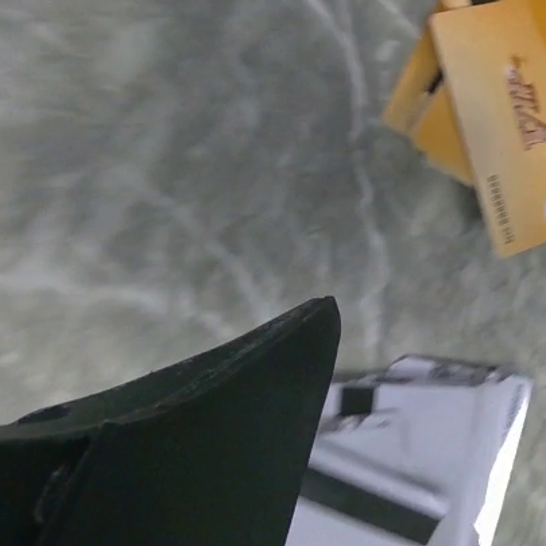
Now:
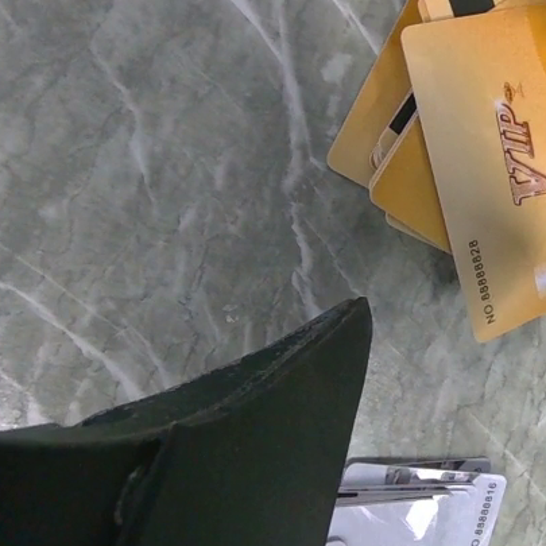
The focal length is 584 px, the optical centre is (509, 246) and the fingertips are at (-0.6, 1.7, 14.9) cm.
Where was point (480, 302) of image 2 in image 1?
[499, 225]
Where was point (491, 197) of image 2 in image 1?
[505, 143]
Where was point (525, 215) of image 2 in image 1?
[533, 157]
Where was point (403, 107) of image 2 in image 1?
[435, 75]
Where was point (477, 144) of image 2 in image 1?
[492, 102]
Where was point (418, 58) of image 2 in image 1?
[444, 37]
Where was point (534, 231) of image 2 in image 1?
[542, 171]
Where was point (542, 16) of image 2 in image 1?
[540, 2]
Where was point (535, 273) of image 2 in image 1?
[545, 204]
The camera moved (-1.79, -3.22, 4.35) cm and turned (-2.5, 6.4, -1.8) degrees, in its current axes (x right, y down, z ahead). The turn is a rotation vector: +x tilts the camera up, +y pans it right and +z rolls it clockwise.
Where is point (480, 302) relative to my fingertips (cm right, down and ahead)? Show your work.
Same point in image 1: (499, 225)
Lens distortion: small
Without the rotation = (499, 225) rotated by (2.5, -6.4, 1.8) degrees = (434, 198)
Disparity in y = 198 - 302 = -104 px
Pixels from centre = 198 - 246 = -48 px
Depth = (focal length * move down - pixels from centre * move ahead) / disparity = (584 * (-3.22) - (-48) * 4.35) / (-104) = (-1880.48 - (-208.8)) / (-104) = -1671.68 / (-104) = 16.1 cm
Right of the camera = (x - centre x) * depth / focal length = (480 - 509) * 16.1 / 584 = -0.8 cm
Down from the camera = (y - centre y) * depth / focal length = (302 - 246) * 16.1 / 584 = 1.5 cm
Offset = (right, down, depth) - fingertips = (-0.8, 1.5, 16.1) - (-0.6, 1.7, 14.9) = (-0.2, -0.2, 1.2) cm
Would the fingertips close on that exact spot? maybe
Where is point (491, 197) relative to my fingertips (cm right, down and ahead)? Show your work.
Same point in image 1: (505, 143)
Lens distortion: small
Without the rotation = (505, 143) rotated by (2.5, -6.4, 1.8) degrees = (443, 115)
Disparity in y = 115 - 197 = -82 px
Pixels from centre = 115 - 246 = -131 px
Depth = (focal length * move down - pixels from centre * move ahead) / disparity = (584 * (-3.22) - (-131) * 4.35) / (-82) = (-1880.48 - (-569.85)) / (-82) = -1310.63 / (-82) = 16.0 cm
Right of the camera = (x - centre x) * depth / focal length = (491 - 509) * 16.0 / 584 = -0.5 cm
Down from the camera = (y - centre y) * depth / focal length = (197 - 246) * 16.0 / 584 = -1.3 cm
Offset = (right, down, depth) - fingertips = (-0.5, -1.3, 16.0) - (-0.6, 1.7, 14.9) = (0.1, -3.0, 1.1) cm
Would the fingertips close on that exact spot? no
